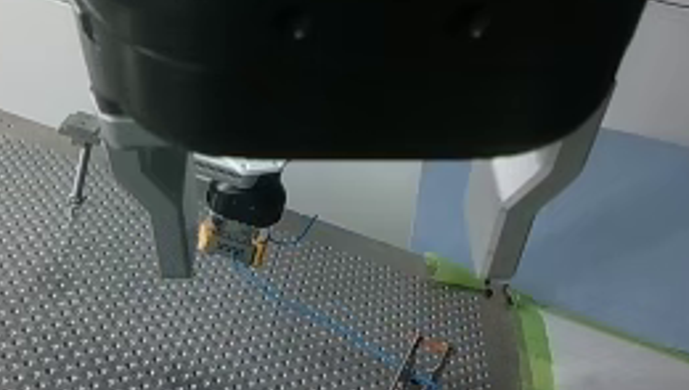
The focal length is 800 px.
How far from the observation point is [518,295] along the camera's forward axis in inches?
43.83

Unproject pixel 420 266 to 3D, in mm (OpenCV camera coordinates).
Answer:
(100, 95, 1081)

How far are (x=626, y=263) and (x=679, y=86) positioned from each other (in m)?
0.44

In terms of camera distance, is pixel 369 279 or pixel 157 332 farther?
pixel 369 279

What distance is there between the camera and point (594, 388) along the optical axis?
0.97m

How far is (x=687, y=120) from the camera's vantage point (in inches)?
60.34

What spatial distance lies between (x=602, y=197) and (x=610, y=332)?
0.945ft

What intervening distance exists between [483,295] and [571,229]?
0.882 feet

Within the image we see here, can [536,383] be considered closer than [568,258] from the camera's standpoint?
Yes

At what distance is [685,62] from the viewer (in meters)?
1.49

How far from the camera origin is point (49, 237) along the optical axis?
848mm

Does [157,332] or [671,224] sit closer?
[157,332]

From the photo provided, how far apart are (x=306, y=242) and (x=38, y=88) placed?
30.10 inches

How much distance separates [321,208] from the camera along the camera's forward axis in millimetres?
1552

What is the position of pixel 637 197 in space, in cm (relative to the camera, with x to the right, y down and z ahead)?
(47.4, 0.5, 136.2)

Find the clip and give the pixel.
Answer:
(427, 351)

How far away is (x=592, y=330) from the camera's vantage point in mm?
1098

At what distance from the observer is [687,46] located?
58.07 inches
